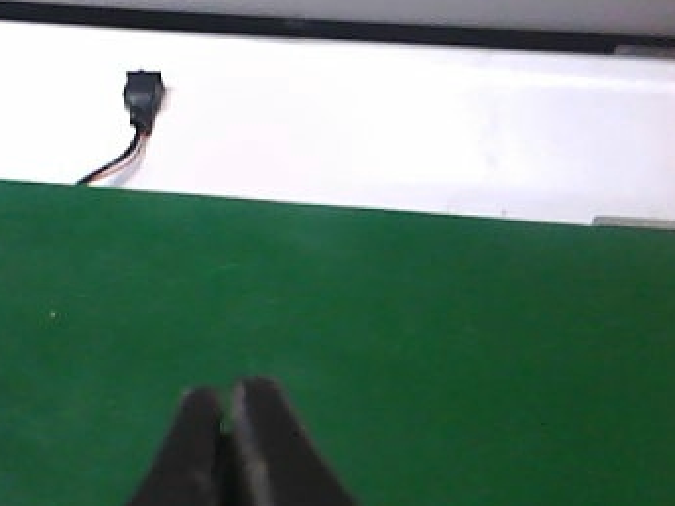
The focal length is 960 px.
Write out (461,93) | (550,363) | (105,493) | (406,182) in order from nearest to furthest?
(105,493)
(550,363)
(406,182)
(461,93)

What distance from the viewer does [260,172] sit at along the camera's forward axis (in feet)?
1.611

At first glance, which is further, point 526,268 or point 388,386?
point 526,268

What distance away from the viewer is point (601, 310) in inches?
14.19

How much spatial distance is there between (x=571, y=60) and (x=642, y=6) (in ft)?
0.141

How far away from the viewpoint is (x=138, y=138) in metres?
0.500

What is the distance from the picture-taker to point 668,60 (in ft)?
1.731

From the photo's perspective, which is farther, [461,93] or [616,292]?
[461,93]

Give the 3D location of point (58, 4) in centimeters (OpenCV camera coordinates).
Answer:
(-16.9, -15.1, 56.7)

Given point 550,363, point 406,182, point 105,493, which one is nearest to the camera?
point 105,493

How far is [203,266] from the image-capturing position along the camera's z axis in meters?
0.375

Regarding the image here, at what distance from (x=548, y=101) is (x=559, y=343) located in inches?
7.77

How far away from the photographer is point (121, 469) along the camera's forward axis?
1.080 ft

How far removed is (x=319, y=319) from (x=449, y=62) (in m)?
0.227

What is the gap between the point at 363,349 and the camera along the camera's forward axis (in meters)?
0.353

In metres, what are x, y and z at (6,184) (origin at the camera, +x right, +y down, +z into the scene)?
(-0.141, -0.029, 0.399)

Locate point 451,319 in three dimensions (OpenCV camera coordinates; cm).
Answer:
(4.1, 2.4, 35.9)

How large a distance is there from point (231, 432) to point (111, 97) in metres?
0.452

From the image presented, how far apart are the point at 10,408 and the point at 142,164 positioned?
0.185 metres

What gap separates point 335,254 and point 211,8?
235 millimetres

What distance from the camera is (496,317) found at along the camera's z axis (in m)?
0.359

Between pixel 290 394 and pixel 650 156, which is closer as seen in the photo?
pixel 290 394

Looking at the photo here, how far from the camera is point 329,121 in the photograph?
0.511 meters
